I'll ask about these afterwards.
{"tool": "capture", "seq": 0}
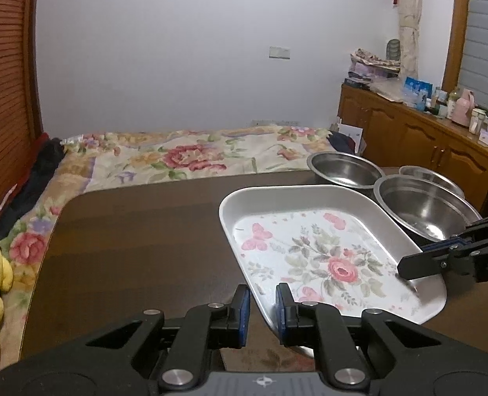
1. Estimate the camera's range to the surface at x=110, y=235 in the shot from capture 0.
33.6 centimeters
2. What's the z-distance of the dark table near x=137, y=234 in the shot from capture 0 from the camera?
34.0 centimeters
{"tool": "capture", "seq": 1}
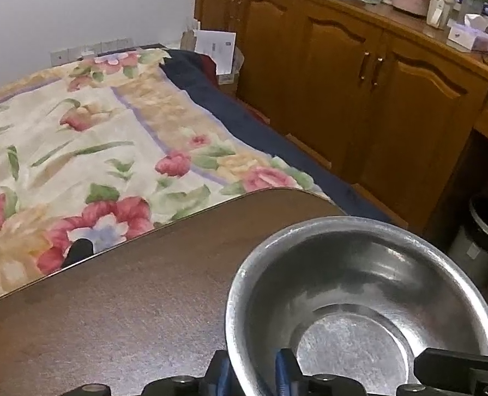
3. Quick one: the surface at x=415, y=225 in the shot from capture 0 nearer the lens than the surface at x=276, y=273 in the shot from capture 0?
no
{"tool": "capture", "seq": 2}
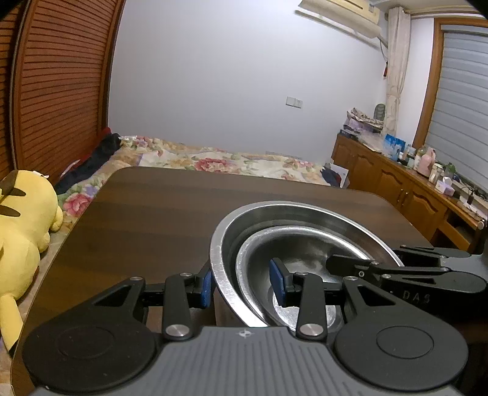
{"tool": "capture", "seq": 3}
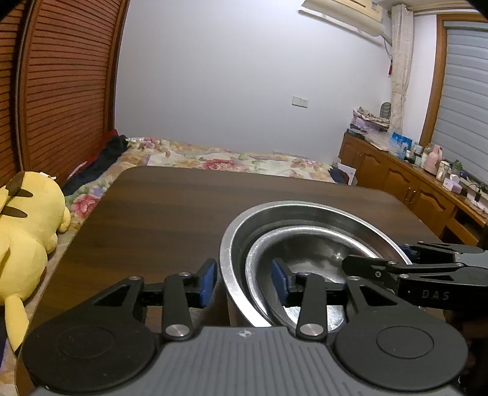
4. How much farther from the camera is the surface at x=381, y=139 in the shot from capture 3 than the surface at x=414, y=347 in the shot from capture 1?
152.1 centimeters
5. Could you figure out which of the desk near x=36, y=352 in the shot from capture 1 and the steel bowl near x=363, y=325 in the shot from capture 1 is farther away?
the steel bowl
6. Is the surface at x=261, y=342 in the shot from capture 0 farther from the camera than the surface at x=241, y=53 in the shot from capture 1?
no
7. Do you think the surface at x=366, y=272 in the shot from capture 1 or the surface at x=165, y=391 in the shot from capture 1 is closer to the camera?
the surface at x=165, y=391 in the shot from capture 1
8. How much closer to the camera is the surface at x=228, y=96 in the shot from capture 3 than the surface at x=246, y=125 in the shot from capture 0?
38.6 centimeters
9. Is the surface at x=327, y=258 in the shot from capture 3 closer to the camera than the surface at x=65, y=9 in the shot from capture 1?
yes
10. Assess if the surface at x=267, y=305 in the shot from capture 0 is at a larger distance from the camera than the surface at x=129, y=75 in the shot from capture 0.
no
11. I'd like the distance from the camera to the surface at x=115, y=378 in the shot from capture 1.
16.4 centimeters
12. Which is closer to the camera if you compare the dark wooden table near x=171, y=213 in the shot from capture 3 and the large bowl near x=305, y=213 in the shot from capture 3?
the large bowl
